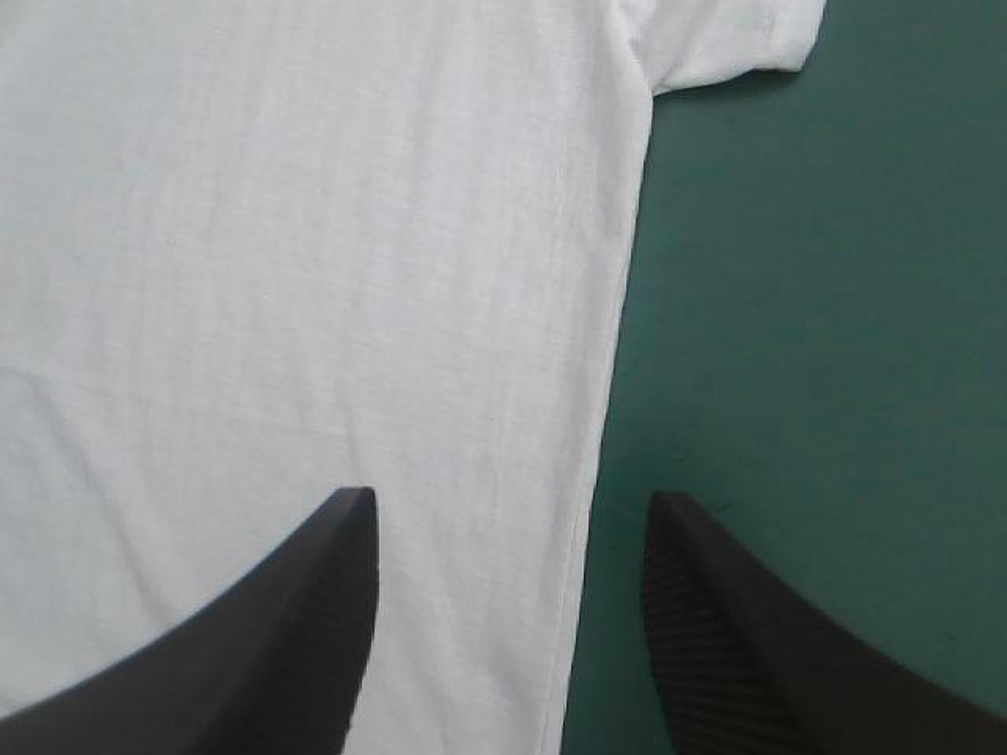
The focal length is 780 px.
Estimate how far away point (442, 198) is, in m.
0.334
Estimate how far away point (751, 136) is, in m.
0.316
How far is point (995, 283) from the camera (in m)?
0.292
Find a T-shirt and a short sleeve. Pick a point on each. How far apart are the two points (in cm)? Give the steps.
T-shirt: at (317, 236), depth ≈ 34.1 cm
Short sleeve: at (689, 43), depth ≈ 32.6 cm
Offset across the image ≈ 17.7 cm
Depth offset = 34.1 − 32.6 = 1.5 cm
Total distance = √(offset across the image² + depth offset²) = √(17.7² + 1.5²) = 17.8 cm
